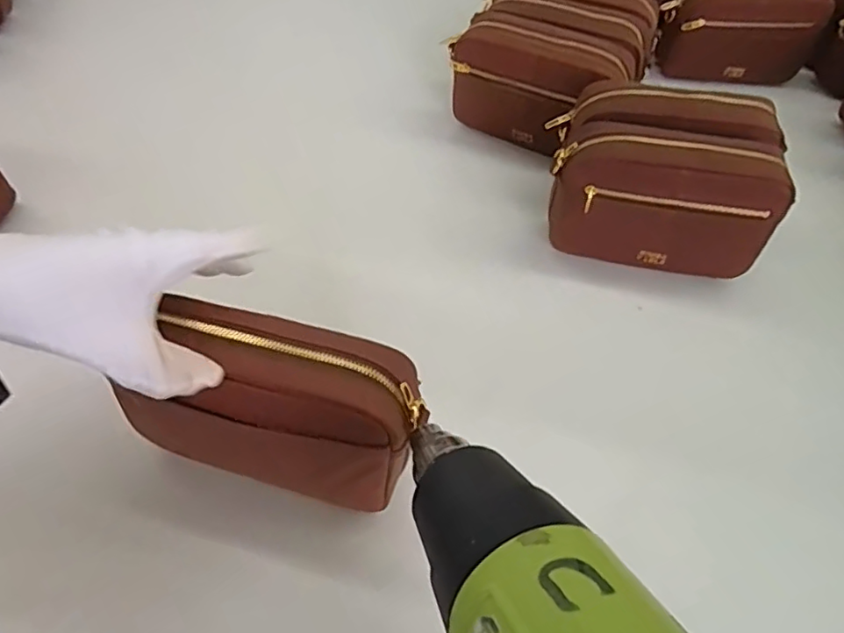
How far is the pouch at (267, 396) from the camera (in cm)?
36.9
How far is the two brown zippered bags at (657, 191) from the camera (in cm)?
56.1
